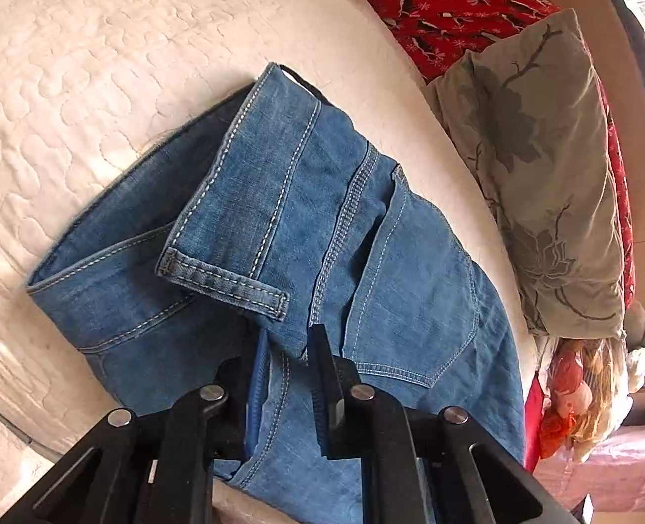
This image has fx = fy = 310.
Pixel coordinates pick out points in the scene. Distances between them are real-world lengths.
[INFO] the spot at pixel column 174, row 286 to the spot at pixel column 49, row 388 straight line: 105 mm
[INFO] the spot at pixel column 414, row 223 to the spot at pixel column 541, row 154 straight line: 282 mm
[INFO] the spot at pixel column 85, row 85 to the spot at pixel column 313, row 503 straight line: 328 mm
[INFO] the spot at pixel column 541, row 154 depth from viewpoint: 338 mm
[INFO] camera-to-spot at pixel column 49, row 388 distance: 111 mm
